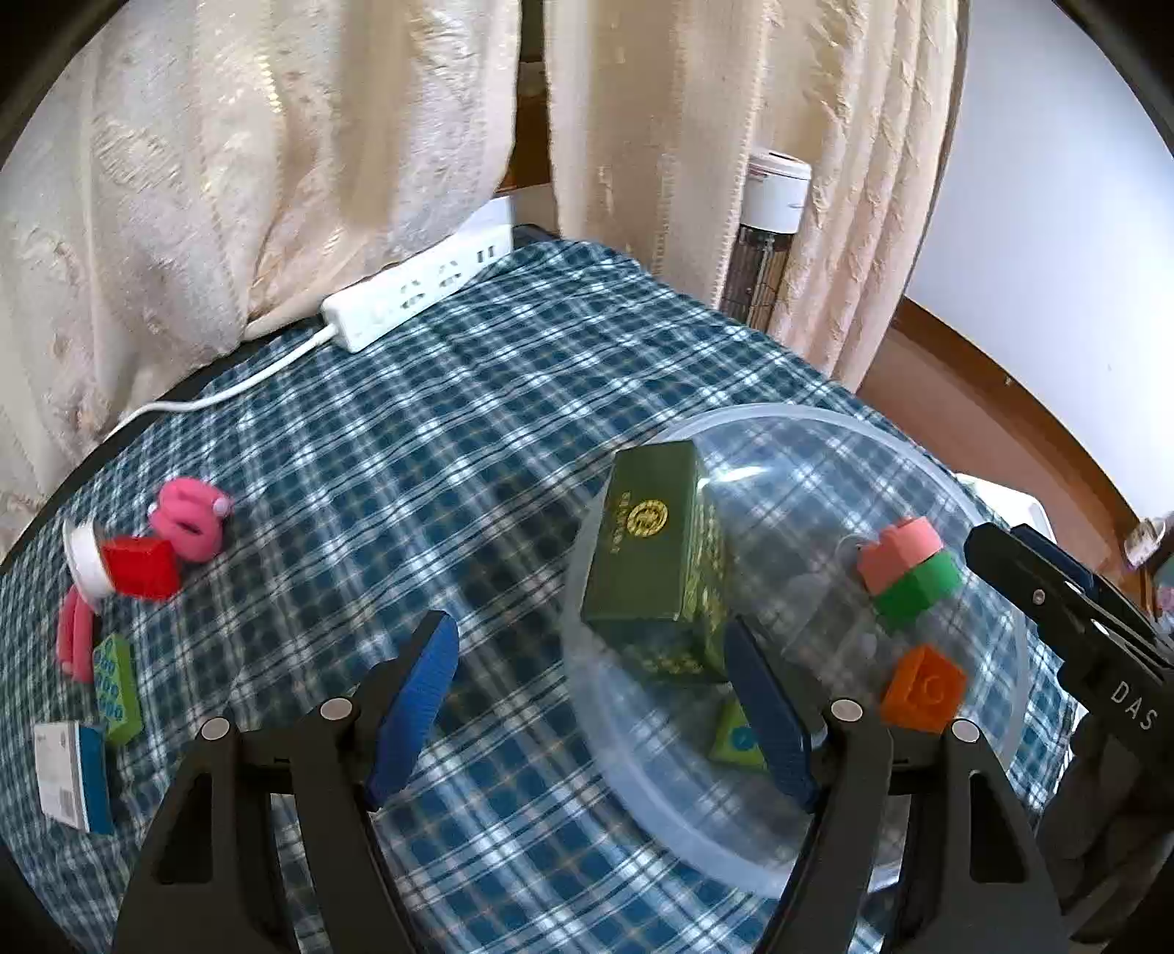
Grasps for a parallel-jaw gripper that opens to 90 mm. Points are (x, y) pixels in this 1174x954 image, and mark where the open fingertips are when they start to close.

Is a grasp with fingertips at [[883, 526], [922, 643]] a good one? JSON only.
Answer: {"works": true}

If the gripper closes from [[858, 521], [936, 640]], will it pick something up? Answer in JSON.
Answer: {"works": true}

